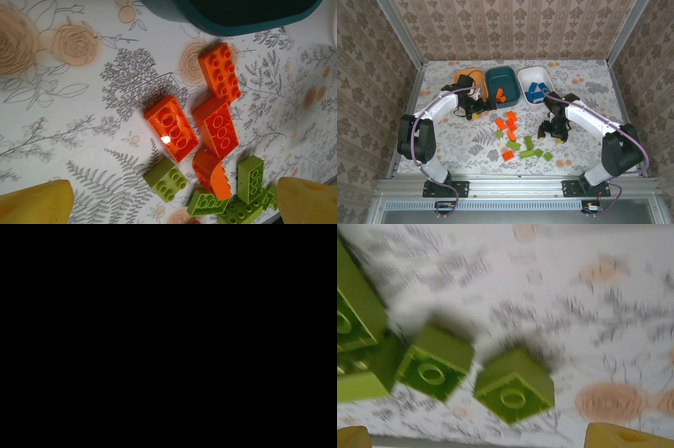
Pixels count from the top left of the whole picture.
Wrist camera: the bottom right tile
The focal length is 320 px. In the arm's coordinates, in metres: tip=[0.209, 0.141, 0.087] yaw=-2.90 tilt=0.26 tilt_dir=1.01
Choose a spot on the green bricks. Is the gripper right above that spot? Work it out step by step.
Green bricks: at (514, 385)
Where the gripper would land: (505, 298)
Gap right in the picture ≈ 0.008 m
Gap up in the picture ≈ -0.041 m
Picture right, in the arm's axes = (cos(yaw), sin(yaw)) = (cos(-2.90), sin(-2.90)) = (-0.971, -0.239)
Picture up, in the arm's axes = (-sin(yaw), cos(yaw)) = (0.239, -0.971)
Move = gap right · picture right + gap up · picture up = 0.008 · (-0.971, -0.239) + (-0.041) · (0.239, -0.971) = (-0.018, 0.038) m
New position = tip + move = (0.209, 0.141) + (-0.018, 0.038) = (0.191, 0.179) m
Distance to move = √((-0.018)² + 0.038²) = 0.042 m
Lined up (within 0.02 m)? 0.042 ≥ 0.02, so no
